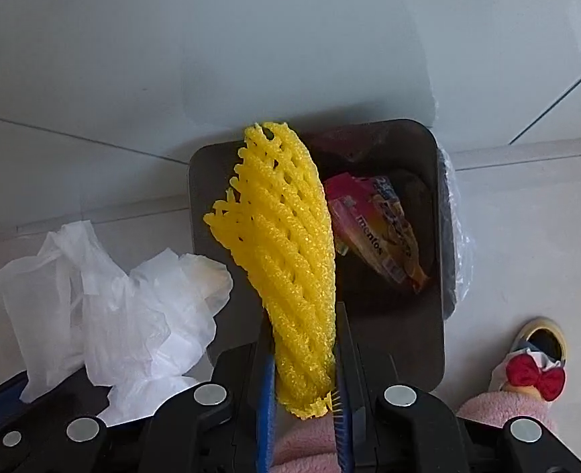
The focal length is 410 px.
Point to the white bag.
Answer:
(126, 306)

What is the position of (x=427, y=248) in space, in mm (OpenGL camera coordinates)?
(143, -13, -416)

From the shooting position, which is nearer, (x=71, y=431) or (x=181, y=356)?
(x=71, y=431)

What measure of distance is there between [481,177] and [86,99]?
1.813 feet

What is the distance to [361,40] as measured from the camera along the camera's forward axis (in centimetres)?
17.8

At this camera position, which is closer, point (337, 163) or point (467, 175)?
point (337, 163)

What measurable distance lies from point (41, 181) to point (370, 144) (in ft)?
1.178

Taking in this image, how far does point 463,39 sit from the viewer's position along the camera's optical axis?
0.586ft

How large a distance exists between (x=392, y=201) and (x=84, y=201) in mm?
496

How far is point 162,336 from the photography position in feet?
0.466

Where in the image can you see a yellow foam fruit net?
(286, 257)

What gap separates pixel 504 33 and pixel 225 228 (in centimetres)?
16.8

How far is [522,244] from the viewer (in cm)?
56.4

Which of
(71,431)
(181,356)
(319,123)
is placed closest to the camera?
(71,431)

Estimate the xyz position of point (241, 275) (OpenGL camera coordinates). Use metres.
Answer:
(-0.044, -0.034, -0.366)

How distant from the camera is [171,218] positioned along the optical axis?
733mm

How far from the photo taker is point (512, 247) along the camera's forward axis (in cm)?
56.9

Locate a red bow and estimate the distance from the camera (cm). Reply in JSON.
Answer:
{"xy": [535, 369], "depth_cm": 50.7}

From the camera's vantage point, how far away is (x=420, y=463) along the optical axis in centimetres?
5.9

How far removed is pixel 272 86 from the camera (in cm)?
23.0
